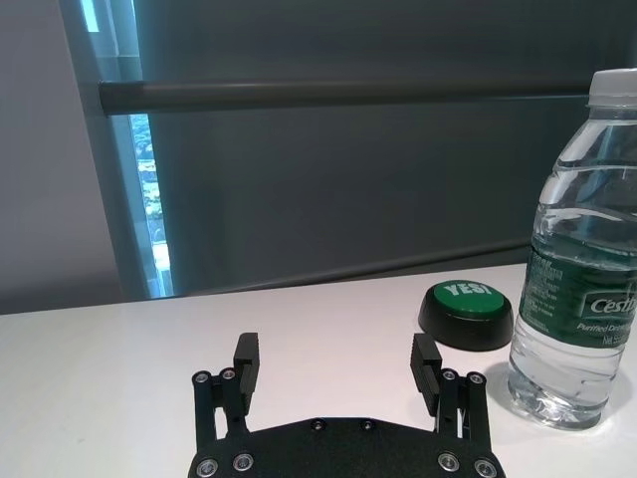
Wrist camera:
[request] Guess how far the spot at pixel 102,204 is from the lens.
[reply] Around 0.450 m.
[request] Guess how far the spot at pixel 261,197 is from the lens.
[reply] Around 0.876 m.
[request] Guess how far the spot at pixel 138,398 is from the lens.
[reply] Around 0.304 m.
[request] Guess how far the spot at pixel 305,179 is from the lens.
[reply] Around 0.887 m.
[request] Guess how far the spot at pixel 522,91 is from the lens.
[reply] Around 0.728 m.
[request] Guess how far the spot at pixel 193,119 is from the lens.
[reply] Around 0.778 m.
